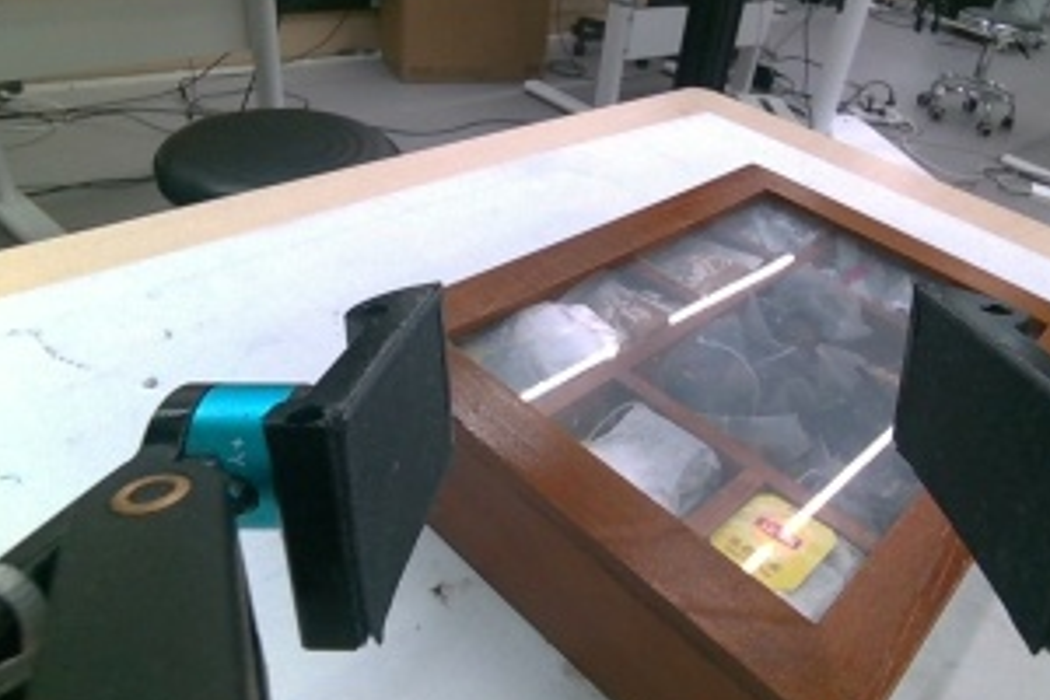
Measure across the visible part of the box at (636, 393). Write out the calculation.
Real size ≈ 19.4 cm
Edge pixels: (455, 286), (958, 583)
Size in pixels = √((958 - 455)² + (583 - 286)²) = 584 px
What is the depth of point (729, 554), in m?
0.215
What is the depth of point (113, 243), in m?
0.385
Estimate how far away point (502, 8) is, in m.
2.653
